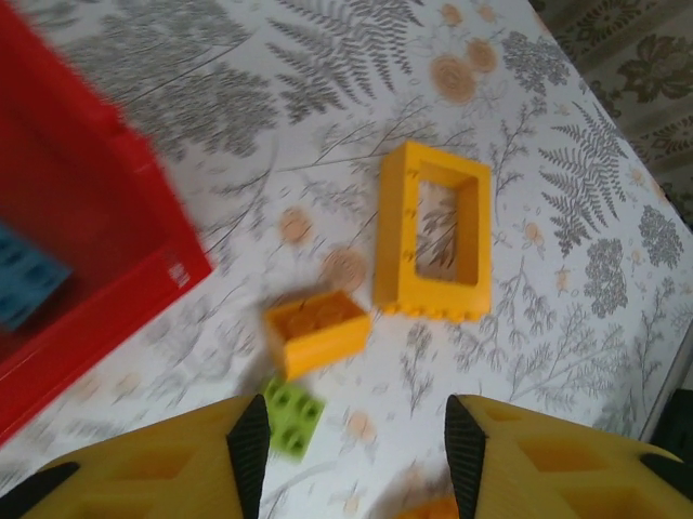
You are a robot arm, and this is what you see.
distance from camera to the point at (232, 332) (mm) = 220
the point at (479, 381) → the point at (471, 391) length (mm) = 9
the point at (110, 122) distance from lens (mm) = 143
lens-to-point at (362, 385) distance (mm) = 244
